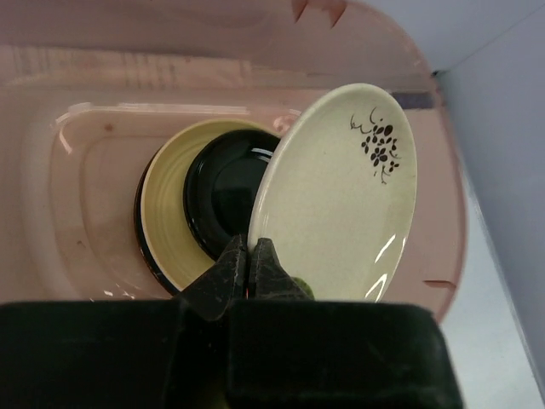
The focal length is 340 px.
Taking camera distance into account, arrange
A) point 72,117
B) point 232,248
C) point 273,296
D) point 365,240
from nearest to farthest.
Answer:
point 273,296
point 232,248
point 365,240
point 72,117

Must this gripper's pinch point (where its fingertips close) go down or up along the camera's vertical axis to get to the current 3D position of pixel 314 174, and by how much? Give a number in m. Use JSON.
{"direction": "up", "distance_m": 0.035}

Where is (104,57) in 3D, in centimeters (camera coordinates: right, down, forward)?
(-18.8, -17.5, 38.5)

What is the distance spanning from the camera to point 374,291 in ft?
0.748

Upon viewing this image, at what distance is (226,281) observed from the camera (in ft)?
0.304

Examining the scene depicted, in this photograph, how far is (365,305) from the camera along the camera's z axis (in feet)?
0.112

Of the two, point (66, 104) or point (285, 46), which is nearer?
point (66, 104)

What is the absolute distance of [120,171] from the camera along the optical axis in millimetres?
352

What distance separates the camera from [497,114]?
55.8 cm

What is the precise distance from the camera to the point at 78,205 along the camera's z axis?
32.9 centimetres

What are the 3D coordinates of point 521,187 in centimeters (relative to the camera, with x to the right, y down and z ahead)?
(42.0, -3.4, 54.3)

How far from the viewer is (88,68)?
14.75 inches

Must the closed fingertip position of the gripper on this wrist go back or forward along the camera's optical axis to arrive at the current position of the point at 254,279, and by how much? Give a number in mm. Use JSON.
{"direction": "back", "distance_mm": 54}

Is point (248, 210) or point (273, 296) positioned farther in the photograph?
point (248, 210)

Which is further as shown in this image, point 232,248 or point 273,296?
point 232,248

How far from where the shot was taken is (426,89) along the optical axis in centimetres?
59.4

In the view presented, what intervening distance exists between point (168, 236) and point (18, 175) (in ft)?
0.526

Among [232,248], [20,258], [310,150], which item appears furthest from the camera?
[20,258]

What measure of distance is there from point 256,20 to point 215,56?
9.8 centimetres

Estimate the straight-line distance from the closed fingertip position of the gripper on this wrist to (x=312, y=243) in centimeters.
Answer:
5.1

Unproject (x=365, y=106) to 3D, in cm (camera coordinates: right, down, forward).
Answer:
(5.4, -5.5, 18.1)

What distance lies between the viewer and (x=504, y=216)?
0.571 metres

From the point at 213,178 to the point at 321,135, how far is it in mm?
170

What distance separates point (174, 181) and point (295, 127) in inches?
7.30

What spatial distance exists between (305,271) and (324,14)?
28.5cm

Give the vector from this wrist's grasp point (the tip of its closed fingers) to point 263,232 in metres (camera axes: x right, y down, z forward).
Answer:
(0.004, -0.005, 0.008)

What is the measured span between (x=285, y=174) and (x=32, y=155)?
288mm
